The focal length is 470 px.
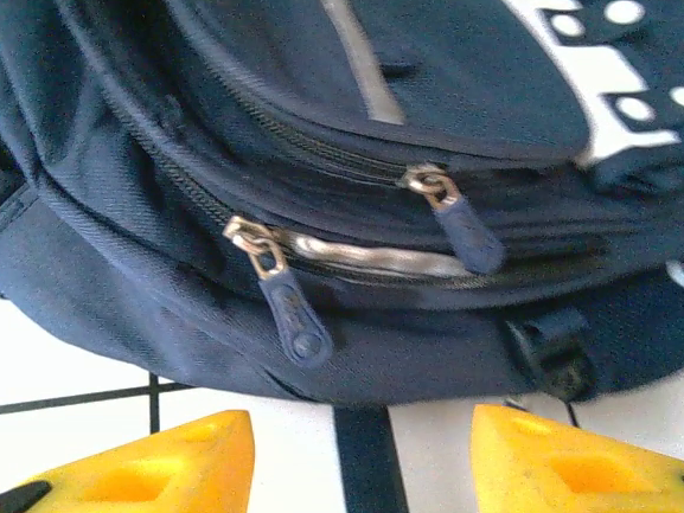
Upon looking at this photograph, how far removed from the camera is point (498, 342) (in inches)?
6.99

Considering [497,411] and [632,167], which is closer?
[497,411]

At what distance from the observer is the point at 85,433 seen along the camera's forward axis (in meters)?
0.19

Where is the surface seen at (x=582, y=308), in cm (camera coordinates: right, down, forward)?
(10.3, 2.2, 19.7)

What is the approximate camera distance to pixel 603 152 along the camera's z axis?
0.622ft

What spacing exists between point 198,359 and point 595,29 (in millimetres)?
245

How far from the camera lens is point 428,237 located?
0.483 feet

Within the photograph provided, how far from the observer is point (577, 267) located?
181mm

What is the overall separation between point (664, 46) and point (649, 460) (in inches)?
10.09

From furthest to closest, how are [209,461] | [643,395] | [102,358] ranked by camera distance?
[643,395] > [102,358] > [209,461]

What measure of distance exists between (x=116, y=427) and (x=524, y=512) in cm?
17.6

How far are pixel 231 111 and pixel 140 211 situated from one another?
37mm

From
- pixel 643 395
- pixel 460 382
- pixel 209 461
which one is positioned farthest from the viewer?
pixel 643 395

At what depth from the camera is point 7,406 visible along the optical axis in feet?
0.61

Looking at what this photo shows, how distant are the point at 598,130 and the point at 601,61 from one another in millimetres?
51

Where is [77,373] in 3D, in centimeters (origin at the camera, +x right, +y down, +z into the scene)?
(-11.0, 4.9, 19.6)

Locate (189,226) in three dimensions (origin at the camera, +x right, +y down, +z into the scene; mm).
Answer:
(-43, -8, 133)

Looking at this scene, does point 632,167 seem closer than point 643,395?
Yes

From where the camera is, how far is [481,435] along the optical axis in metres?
0.08

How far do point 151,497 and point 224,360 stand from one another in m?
0.10

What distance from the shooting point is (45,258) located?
176 mm

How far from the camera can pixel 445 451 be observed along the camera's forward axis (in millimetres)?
216

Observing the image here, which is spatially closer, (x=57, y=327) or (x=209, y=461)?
(x=209, y=461)
